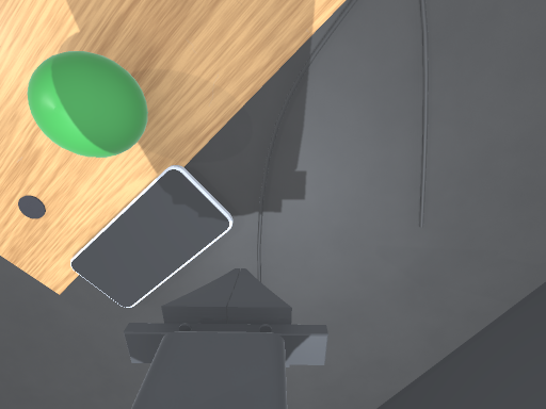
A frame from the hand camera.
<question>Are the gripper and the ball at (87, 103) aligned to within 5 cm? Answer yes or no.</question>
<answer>no</answer>
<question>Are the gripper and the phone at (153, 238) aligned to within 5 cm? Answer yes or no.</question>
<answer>no</answer>
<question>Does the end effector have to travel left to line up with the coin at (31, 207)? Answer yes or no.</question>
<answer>yes</answer>
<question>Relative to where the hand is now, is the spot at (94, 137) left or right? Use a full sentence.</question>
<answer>With respect to the fingers, the spot at (94, 137) is located on the left.</answer>
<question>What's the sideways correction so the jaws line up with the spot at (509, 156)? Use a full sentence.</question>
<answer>Lining my fingers up with the spot at (509, 156) takes a sideways move of 20.7 cm right.</answer>
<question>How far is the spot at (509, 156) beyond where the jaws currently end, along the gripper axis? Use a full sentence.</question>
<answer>In the gripper's forward direction, the gap from the tips to the spot at (509, 156) measures 7.9 cm.</answer>
